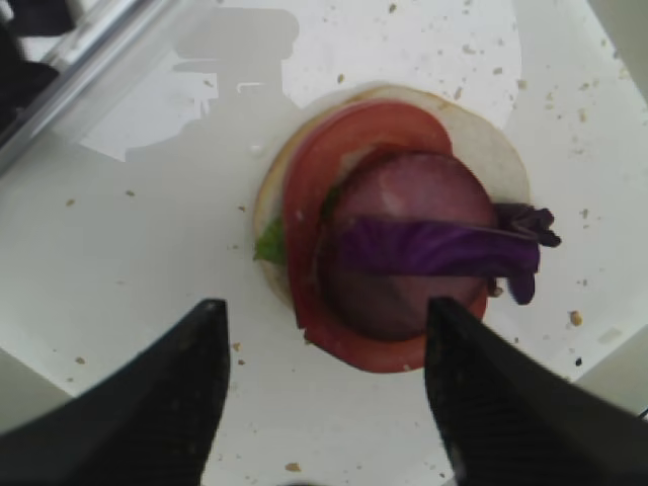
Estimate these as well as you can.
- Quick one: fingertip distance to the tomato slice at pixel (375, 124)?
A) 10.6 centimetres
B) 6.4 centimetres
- B
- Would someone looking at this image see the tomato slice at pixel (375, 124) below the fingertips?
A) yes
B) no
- B
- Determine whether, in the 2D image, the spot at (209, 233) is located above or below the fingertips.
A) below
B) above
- B
